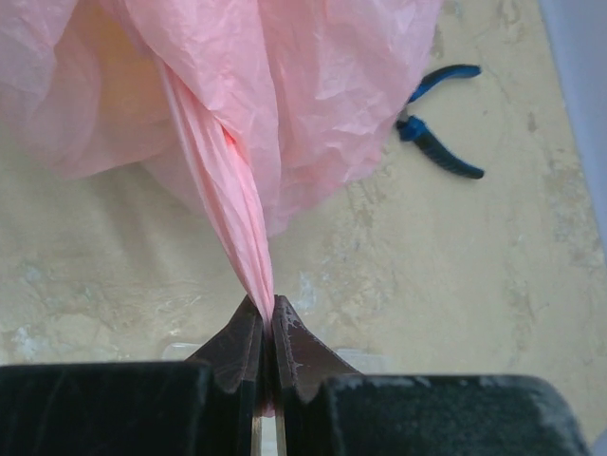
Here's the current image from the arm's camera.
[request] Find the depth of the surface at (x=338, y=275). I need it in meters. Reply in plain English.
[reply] The distance from the camera to the surface at (x=338, y=275) is 0.364 m.
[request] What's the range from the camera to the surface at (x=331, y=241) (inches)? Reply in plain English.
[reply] From the lens, the surface at (x=331, y=241) is about 14.3 in away.
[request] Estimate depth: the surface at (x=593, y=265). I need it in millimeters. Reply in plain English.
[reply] From the viewpoint of this photo, the surface at (x=593, y=265) is 546 mm away.
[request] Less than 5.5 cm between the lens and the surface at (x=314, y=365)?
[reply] Nope.
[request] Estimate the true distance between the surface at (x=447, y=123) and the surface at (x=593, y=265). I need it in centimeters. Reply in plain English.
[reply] The distance of the surface at (x=447, y=123) from the surface at (x=593, y=265) is about 29.4 cm.
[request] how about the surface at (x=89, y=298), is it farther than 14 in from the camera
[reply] Nope.
